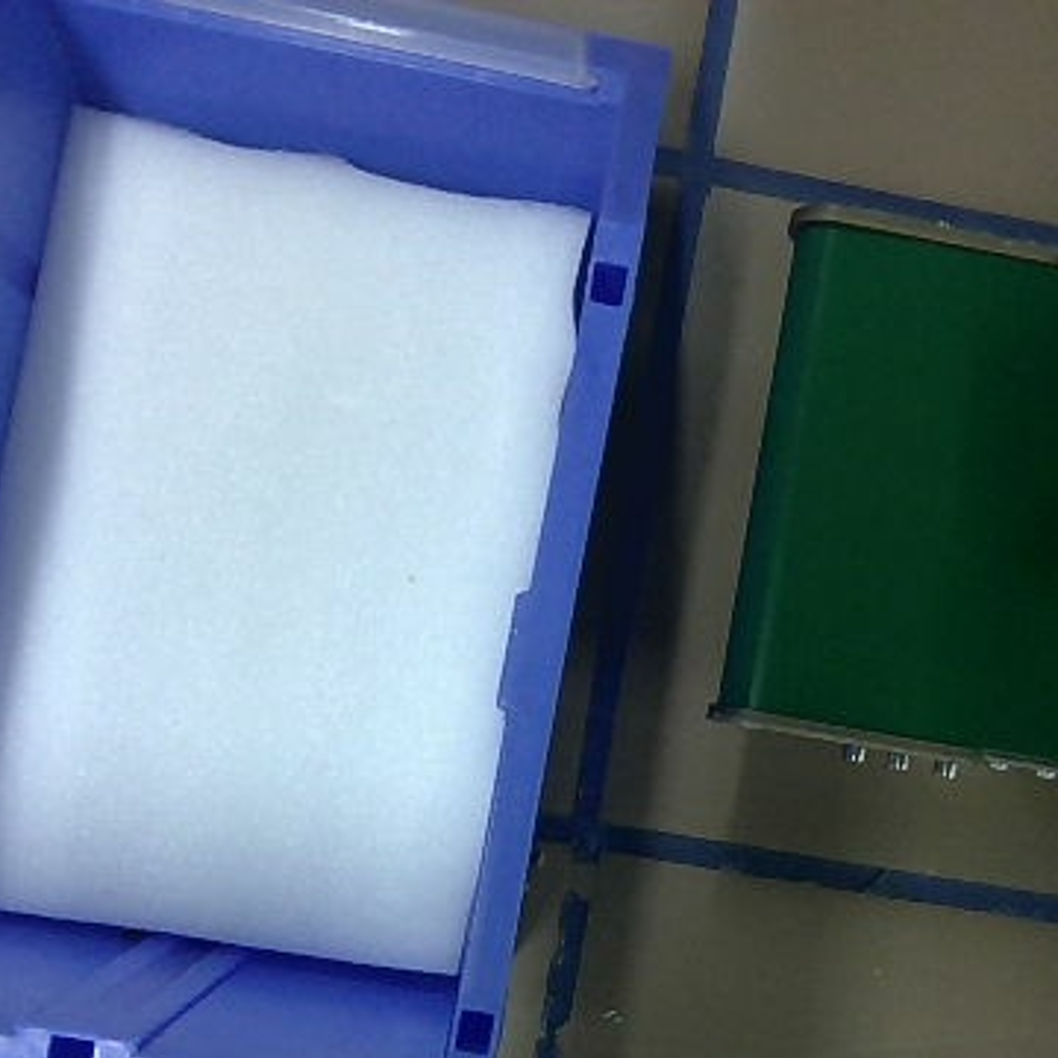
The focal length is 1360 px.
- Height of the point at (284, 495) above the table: 3.2 cm
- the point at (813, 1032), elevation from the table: 0.0 cm
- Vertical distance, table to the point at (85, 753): 3.5 cm
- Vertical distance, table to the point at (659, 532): 0.0 cm
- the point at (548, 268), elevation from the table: 3.3 cm
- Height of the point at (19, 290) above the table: 4.3 cm
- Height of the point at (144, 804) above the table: 3.4 cm
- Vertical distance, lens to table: 47.6 cm
